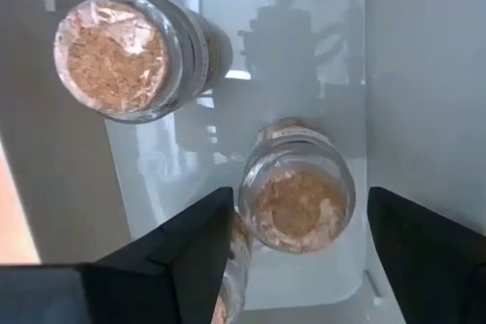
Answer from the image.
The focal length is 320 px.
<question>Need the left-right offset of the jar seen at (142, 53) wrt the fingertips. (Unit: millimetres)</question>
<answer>It comes to 44 mm to the left.</answer>
